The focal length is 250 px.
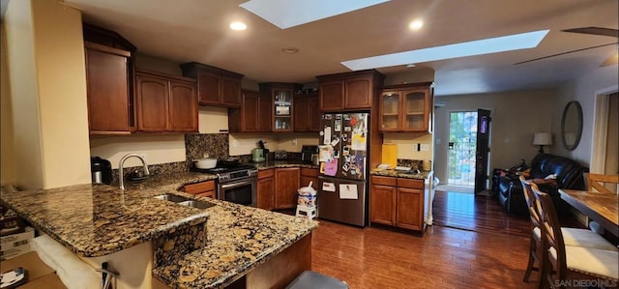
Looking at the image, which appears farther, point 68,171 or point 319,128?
point 319,128

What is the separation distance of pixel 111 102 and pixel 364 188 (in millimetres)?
3037

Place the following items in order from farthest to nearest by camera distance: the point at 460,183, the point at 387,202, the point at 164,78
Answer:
the point at 460,183 > the point at 387,202 > the point at 164,78

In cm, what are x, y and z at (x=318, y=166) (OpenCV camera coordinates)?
(15, 35, 403)

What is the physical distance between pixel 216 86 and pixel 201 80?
0.24 meters

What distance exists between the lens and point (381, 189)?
3592 millimetres

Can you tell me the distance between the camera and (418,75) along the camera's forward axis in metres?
3.68

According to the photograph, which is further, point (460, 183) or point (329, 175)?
point (460, 183)

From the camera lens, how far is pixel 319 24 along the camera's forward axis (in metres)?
2.09

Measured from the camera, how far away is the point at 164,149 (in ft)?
10.7

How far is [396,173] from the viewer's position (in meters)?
3.54

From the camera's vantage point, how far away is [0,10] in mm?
2152

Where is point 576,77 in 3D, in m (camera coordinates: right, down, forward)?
(0.97, -0.24, 0.93)

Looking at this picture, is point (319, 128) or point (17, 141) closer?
point (17, 141)

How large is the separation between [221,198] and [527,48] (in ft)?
12.4

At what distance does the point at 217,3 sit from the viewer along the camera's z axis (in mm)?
1754

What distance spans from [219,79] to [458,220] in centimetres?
417

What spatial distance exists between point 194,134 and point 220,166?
574mm

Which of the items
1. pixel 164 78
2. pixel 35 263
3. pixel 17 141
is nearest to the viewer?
pixel 35 263

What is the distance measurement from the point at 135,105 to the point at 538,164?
5.59 meters

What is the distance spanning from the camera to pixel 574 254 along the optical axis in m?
1.47

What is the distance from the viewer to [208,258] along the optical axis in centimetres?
102

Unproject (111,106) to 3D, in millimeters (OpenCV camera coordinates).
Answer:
(-1760, -336, 2266)
